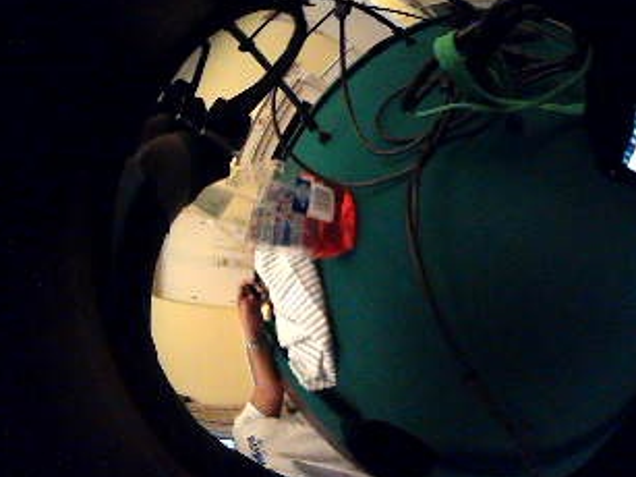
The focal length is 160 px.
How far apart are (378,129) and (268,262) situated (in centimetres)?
29.1

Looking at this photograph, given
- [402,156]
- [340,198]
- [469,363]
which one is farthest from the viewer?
[340,198]

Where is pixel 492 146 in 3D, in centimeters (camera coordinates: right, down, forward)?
(13.4, -8.1, 6.2)

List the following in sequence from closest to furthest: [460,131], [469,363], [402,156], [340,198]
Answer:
1. [469,363]
2. [460,131]
3. [402,156]
4. [340,198]

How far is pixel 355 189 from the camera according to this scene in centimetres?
22.8

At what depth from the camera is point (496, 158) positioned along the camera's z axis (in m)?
0.060

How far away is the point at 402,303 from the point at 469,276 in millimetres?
66

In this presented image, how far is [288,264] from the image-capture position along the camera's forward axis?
0.265 m

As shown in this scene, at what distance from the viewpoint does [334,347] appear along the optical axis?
0.201 metres

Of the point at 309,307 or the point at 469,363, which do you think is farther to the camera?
the point at 309,307

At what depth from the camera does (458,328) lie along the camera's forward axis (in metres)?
0.072

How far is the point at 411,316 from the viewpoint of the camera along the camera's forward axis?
0.369 ft

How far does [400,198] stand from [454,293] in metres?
0.108

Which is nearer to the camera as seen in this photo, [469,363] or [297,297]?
[469,363]

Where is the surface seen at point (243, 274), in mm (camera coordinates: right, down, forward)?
(-1613, 739, 3239)

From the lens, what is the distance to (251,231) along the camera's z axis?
0.150m

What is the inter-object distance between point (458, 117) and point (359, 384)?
0.330m

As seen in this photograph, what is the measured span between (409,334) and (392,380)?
62 millimetres

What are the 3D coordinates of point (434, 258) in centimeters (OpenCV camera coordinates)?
(9.3, 1.6, 10.5)

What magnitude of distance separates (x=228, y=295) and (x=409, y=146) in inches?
138.92

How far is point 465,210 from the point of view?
0.279 ft

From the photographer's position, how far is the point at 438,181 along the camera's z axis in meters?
0.110

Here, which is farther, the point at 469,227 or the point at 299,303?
the point at 299,303
